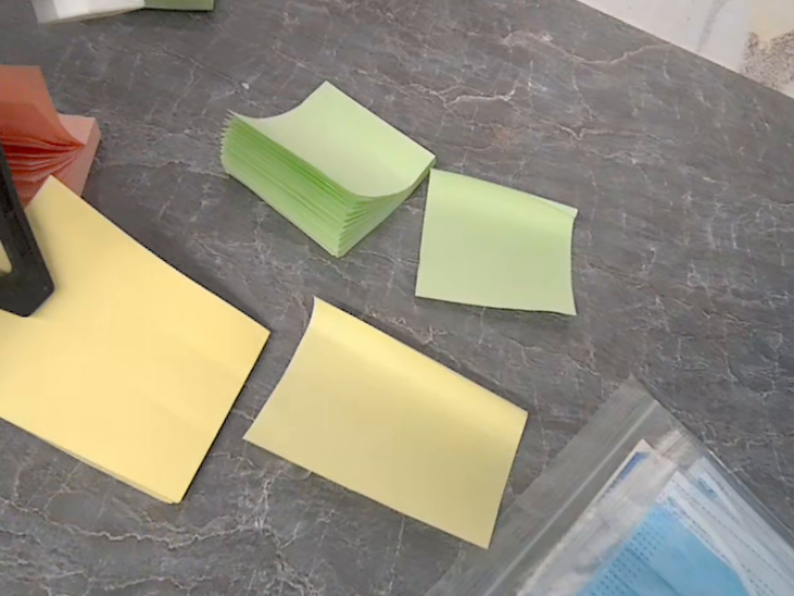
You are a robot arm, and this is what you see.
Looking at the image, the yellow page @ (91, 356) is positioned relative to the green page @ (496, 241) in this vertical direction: down.
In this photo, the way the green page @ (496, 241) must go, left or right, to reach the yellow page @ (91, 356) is left.
